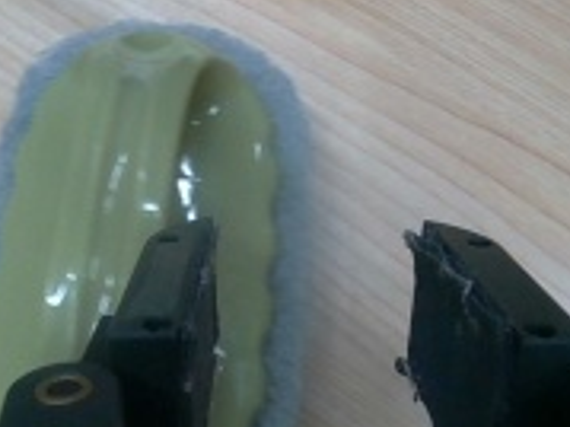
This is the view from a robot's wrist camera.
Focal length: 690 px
Measure how far pixel column 527, row 141 and pixel column 135, row 371 are from each other. Use cm. Approx. 16.5 cm.
closest to cam between pixel column 310, row 403 and pixel column 14, row 243? Pixel column 14, row 243.
Camera-to-pixel column 68, row 189 range? Use cm. Approx. 13.6 cm.
